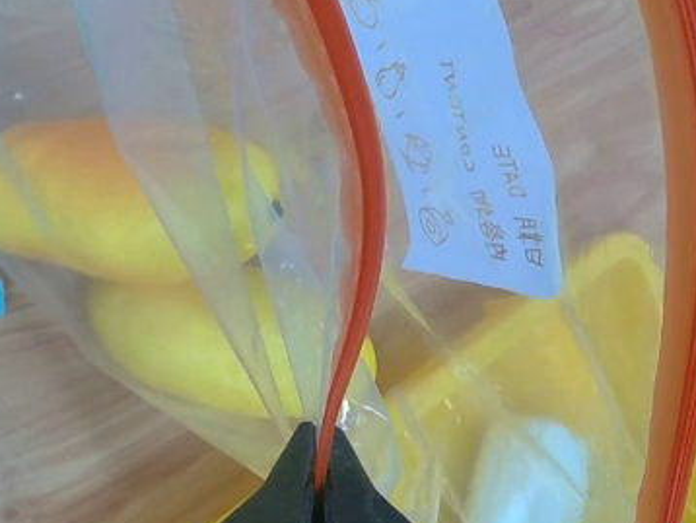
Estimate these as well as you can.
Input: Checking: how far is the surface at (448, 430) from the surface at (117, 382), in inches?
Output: 6.3 in
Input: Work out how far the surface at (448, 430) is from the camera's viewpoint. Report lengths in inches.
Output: 14.5 in
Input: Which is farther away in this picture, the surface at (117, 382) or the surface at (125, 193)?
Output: the surface at (117, 382)
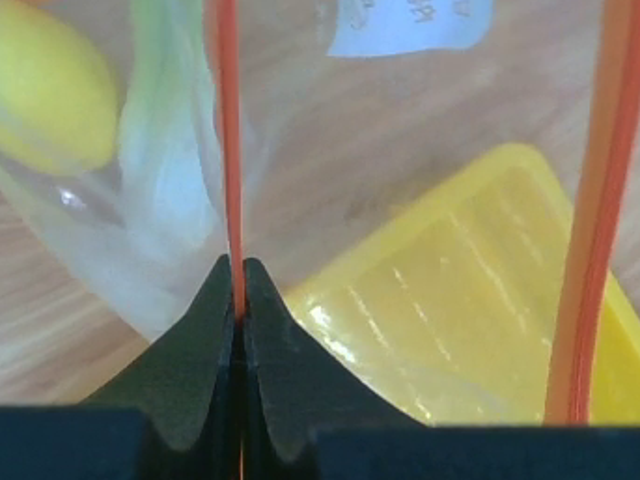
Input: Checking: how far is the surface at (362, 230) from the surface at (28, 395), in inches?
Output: 7.5 in
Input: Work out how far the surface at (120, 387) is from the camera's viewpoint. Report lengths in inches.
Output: 3.2 in
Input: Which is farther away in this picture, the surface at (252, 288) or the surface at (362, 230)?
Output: the surface at (362, 230)
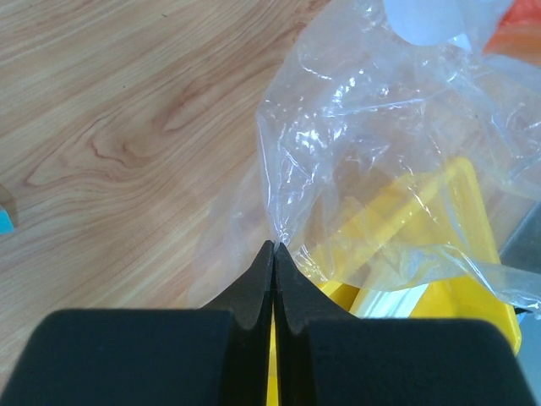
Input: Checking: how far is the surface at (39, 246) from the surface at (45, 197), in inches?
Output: 1.2 in
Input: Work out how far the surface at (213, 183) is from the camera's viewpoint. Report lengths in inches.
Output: 9.5 in
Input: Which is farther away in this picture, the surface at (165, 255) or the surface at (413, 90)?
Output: the surface at (413, 90)
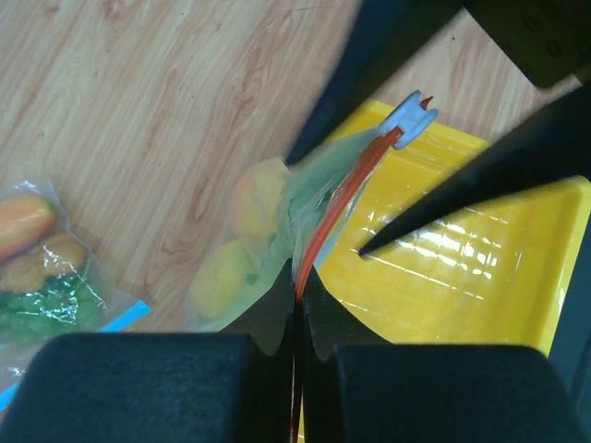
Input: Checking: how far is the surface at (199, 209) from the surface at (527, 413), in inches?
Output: 14.8 in
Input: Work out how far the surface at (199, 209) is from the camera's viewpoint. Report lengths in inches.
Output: 15.0 in
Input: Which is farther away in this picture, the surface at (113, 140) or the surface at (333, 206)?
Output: the surface at (113, 140)
